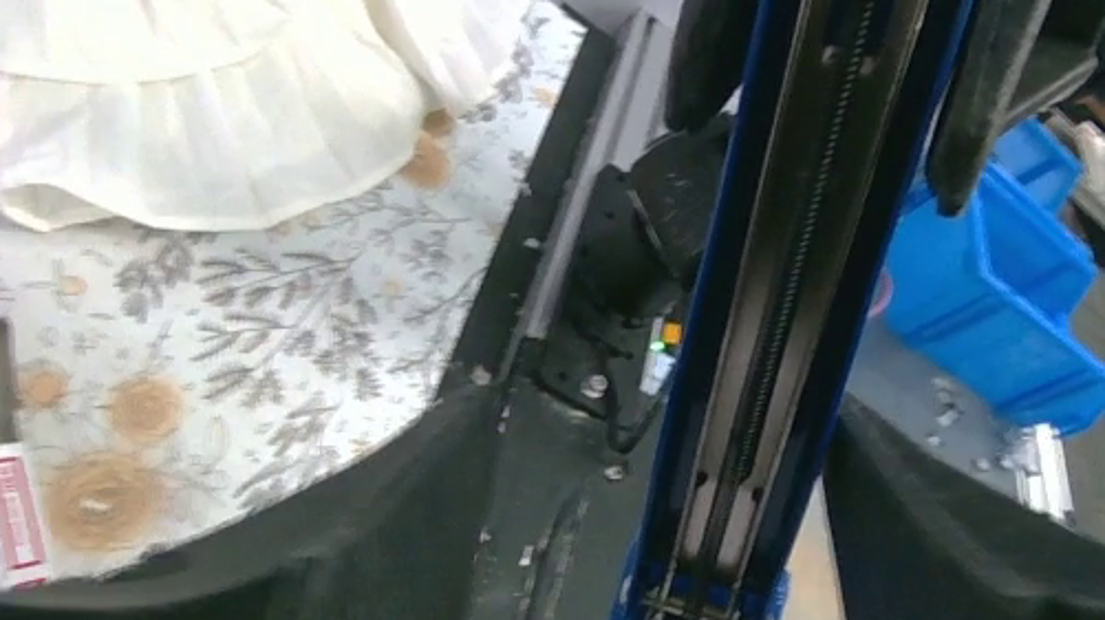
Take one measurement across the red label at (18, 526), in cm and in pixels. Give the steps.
True span ≈ 4.2 cm
Edges: (6, 459), (26, 568)
Apparent span = √((26 - 6)² + (568 - 459)²) = 111 px
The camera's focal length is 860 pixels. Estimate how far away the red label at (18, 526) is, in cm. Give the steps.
Depth = focal length · true span / apparent span = 860 · 4.2 / 111 = 32.5 cm
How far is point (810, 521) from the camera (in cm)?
60.1
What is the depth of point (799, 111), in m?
0.098
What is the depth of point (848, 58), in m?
0.094
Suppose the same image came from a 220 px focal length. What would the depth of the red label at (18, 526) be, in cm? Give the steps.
Depth = focal length · true span / apparent span = 220 · 4.2 / 111 = 8.3 cm
